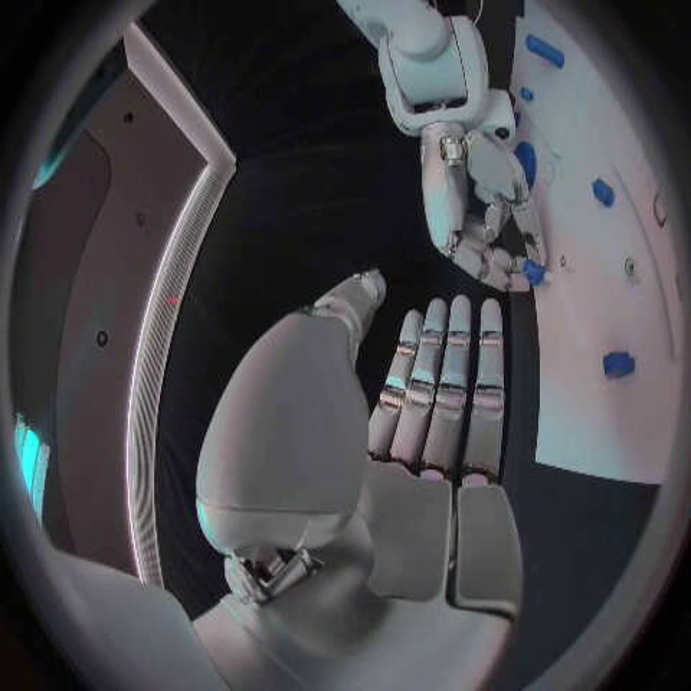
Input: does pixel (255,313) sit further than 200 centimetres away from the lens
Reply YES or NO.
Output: NO
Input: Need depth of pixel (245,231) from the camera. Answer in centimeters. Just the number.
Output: 96.8
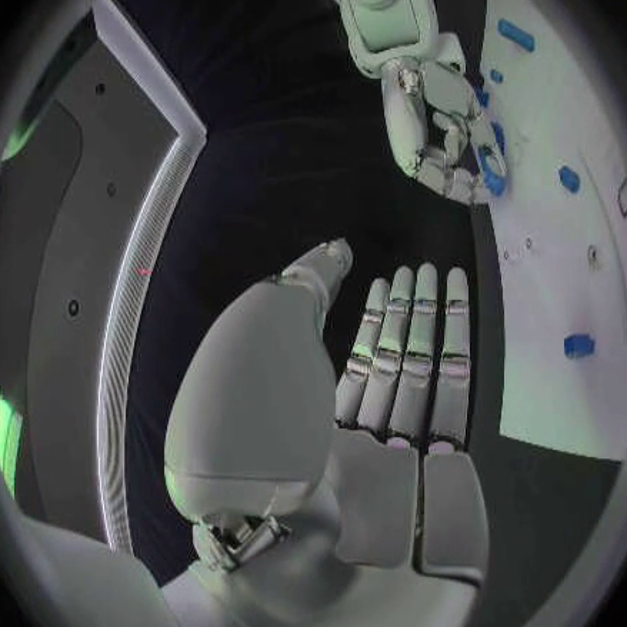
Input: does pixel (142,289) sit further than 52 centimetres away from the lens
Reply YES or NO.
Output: YES
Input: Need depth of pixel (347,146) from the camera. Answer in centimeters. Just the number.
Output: 80.0
